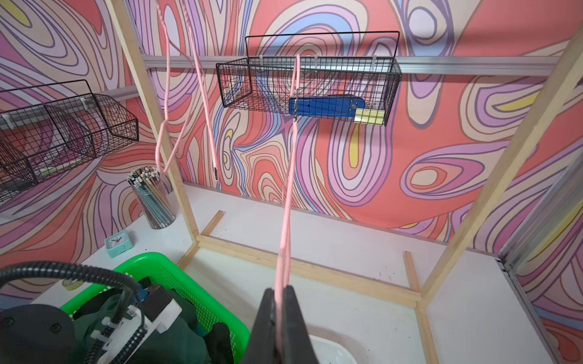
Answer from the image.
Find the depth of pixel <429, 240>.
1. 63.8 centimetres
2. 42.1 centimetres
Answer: 1
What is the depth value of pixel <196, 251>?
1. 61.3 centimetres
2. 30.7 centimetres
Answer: 1
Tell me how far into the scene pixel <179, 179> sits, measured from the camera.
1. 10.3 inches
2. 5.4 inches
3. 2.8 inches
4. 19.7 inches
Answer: 4
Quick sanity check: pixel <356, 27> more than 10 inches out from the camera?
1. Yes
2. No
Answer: 1
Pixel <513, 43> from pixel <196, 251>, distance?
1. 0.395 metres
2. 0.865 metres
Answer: 2
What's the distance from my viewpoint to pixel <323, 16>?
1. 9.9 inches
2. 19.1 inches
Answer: 2
